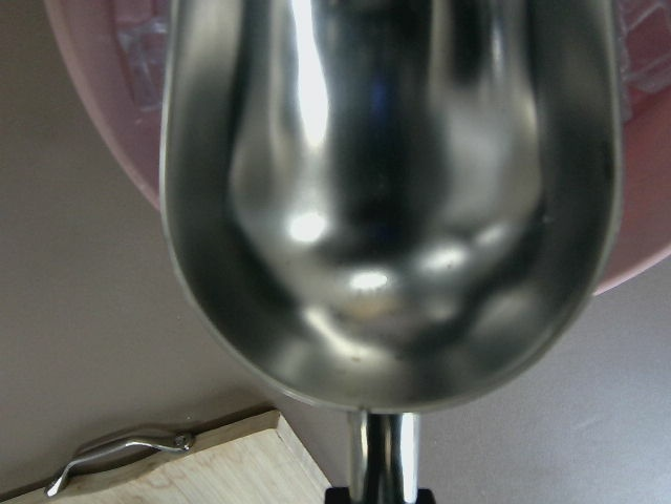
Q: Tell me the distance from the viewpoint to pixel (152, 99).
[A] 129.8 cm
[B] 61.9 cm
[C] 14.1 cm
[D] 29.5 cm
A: C
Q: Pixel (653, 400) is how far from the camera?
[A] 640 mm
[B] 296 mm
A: B
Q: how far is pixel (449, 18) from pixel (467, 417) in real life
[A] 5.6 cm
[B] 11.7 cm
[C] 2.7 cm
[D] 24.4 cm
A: D
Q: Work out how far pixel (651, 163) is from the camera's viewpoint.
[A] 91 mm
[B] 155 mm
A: B
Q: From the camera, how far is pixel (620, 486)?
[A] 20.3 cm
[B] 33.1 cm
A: B
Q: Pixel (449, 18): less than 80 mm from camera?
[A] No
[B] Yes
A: A
